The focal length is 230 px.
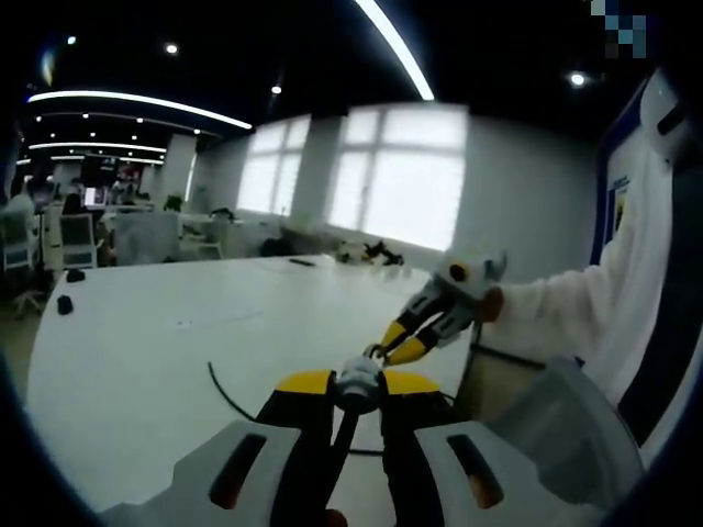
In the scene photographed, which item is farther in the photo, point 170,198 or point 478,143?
point 170,198

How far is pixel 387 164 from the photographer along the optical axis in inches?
98.75

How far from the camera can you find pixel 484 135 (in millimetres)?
1899

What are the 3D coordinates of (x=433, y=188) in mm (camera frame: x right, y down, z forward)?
(836, -818, 2280)

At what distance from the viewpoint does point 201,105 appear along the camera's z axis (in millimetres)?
2529

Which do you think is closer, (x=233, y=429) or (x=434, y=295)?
(x=233, y=429)

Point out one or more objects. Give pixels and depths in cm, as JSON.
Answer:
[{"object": "white sleeve", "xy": [549, 314], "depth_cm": 24.4}, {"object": "gland", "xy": [358, 380], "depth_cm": 9.4}]

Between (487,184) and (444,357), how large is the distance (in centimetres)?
206.0

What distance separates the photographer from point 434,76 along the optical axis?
189.0cm

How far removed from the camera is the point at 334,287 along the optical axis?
1060 mm

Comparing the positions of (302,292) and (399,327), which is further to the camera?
(302,292)

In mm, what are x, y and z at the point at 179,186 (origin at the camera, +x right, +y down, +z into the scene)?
(-3949, -1785, 3920)

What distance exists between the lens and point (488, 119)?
1.839m

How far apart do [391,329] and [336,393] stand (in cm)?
18.1

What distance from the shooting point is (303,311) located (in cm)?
73.8

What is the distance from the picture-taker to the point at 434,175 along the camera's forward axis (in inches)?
88.92

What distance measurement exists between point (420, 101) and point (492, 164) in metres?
1.152

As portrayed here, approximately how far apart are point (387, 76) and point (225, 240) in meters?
2.977
